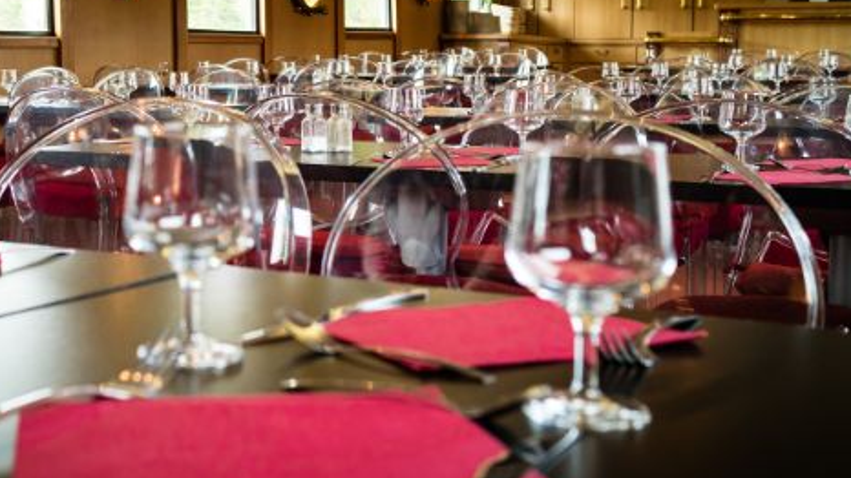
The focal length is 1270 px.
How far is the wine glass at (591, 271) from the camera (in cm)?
94.4
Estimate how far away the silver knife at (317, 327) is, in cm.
127.2
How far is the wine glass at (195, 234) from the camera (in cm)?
108.3
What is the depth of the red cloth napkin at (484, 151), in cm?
334.9
